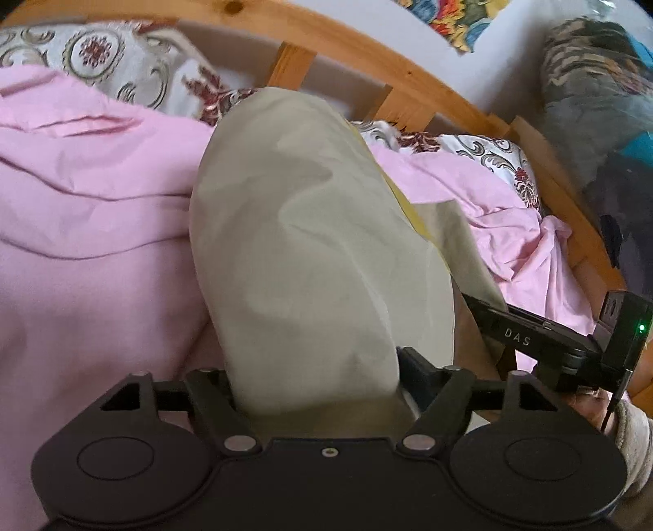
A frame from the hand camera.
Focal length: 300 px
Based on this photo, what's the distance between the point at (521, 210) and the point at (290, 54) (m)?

0.411 m.

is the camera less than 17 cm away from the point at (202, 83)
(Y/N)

N.

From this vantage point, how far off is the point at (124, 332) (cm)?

14.1 cm.

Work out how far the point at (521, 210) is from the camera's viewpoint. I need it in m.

0.407 m.

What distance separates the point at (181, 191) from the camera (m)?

0.214 m.

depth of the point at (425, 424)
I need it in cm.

6.6 cm.

